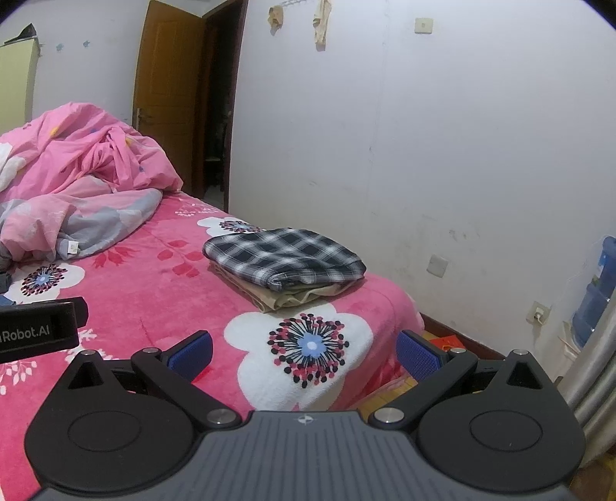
How far is the point at column 484, row 64 from where the picture was taken? A rough figure will do. -> 29 inches or so.
Looking at this photo, what's the depth of the point at column 122, row 119? A rough figure will do. -> 68 inches from the camera.
What's the depth to the point at column 189, row 153? A rough figure will do. -> Roughly 93 inches from the viewpoint.
Compute the norm of the vector from the point at column 122, row 119 to the point at column 189, row 153. A rough figure will do. -> Somewhere around 30 inches.
Based on this photo, what's the distance between the point at column 322, row 322 and the point at column 481, row 205? A rough figure will do. -> 34 inches
Distance, the point at column 484, row 64 to the point at column 143, row 157? A rough figure will do. -> ~53 inches
which one closer to camera, the point at column 322, row 322 or the point at column 510, row 93? -> The point at column 322, row 322, it seems.
For this image, determine the depth of the point at column 143, row 157. A rough figure will do. -> It's 36 inches away.
